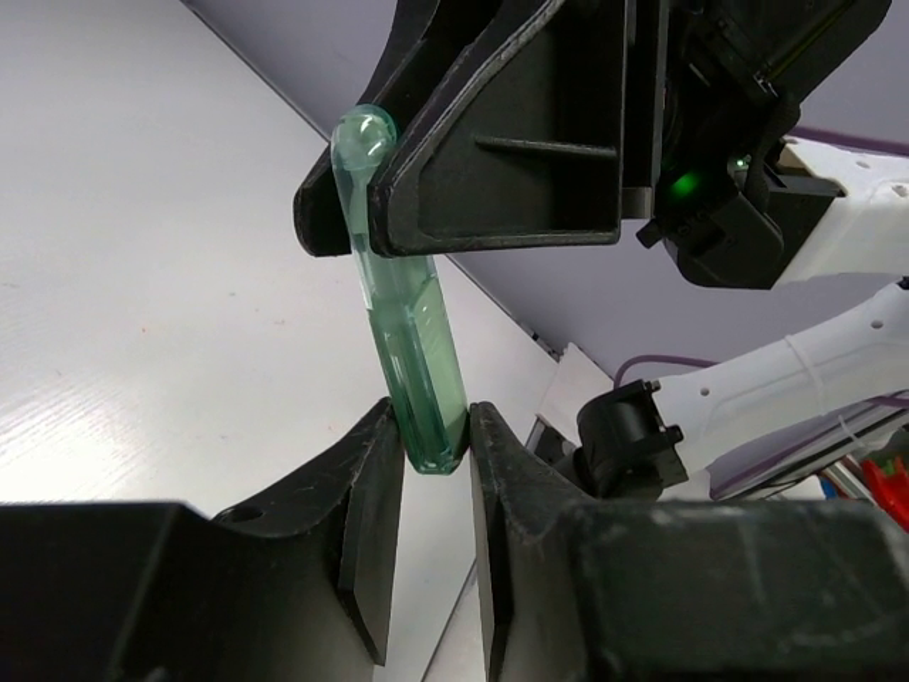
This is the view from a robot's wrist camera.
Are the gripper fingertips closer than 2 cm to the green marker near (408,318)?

No

